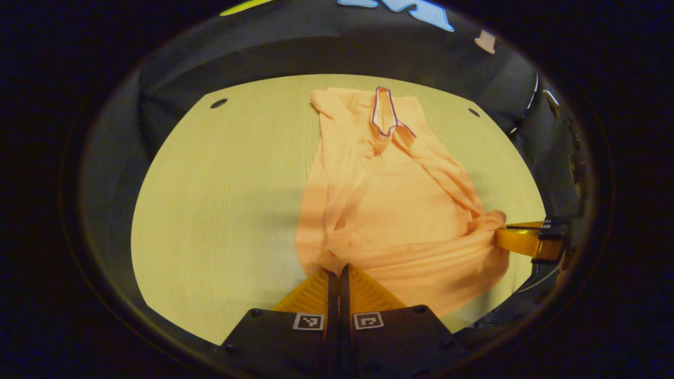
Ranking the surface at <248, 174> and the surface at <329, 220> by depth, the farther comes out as the surface at <248, 174>.
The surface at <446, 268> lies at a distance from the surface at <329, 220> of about 168 mm.
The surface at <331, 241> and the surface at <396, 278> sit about 90 mm from each other.
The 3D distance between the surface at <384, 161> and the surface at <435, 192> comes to 99 mm.
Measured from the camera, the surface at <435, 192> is 231 mm away.
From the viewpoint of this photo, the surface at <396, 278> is 158 mm away.
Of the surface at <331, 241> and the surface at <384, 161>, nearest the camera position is the surface at <331, 241>.
